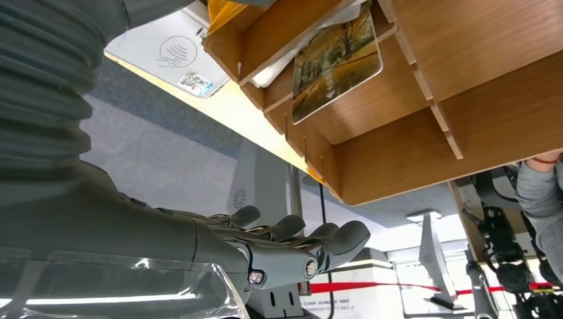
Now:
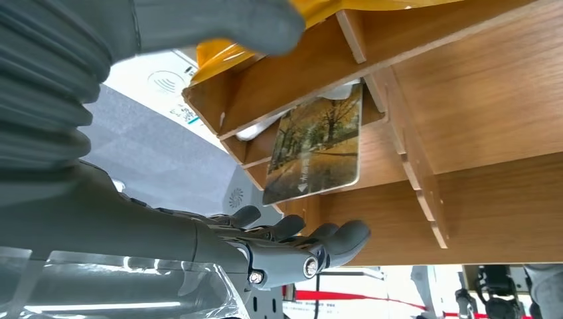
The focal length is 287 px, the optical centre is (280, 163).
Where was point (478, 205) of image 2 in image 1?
[485, 117]
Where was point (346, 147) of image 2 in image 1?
[366, 51]
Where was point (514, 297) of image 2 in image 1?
[523, 261]
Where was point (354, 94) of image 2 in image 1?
[363, 14]
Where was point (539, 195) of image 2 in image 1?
[539, 95]
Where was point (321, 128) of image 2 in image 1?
[337, 48]
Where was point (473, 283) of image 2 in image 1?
[481, 254]
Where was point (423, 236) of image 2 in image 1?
[438, 156]
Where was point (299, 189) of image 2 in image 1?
[328, 96]
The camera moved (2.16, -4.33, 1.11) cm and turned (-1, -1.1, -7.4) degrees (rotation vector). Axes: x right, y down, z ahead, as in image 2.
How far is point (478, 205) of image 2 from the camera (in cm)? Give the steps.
In image 1: (485, 117)
Lens distortion: small
With the camera's turn undone = (485, 117) rotated by (1, 1.1, 7.4) degrees = (499, 139)
Parallax in y = 139 - 205 = -66 px
Pixels from centre = 139 - 163 = -24 px
Depth = (focal length · move down - pixels from centre · move ahead) / parallax = (287 · (-4.33) - (-24) · 1.11) / (-66) = (-1242.71 - (-26.64)) / (-66) = -1216.07 / (-66) = 18.4 cm
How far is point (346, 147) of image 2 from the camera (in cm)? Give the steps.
In image 1: (366, 51)
Lens distortion: small
With the camera's turn undone = (366, 51) rotated by (1, 1.1, 7.4) degrees = (387, 57)
Parallax in y = 57 - 147 = -90 px
Pixels from centre = 57 - 163 = -106 px
Depth = (focal length · move down - pixels from centre · move ahead) / parallax = (287 · (-4.33) - (-106) · 1.11) / (-90) = (-1242.71 - (-117.66)) / (-90) = -1125.05 / (-90) = 12.5 cm
